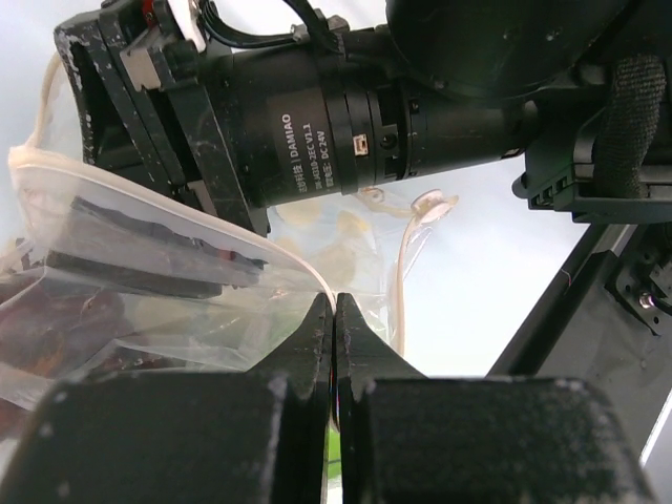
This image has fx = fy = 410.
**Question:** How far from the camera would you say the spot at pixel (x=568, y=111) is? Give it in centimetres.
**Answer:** 14.4

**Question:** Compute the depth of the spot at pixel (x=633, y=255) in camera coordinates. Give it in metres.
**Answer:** 0.357

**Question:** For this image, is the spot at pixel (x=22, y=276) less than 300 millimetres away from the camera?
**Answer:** Yep

